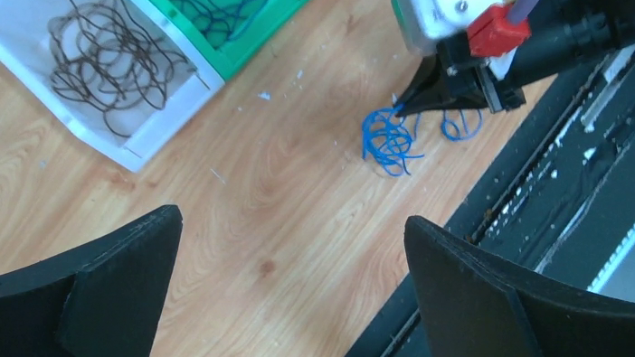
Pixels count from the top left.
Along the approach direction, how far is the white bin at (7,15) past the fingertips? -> Roughly 230 millimeters ahead of the tips.
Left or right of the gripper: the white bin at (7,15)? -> Left, as far as I can tell.
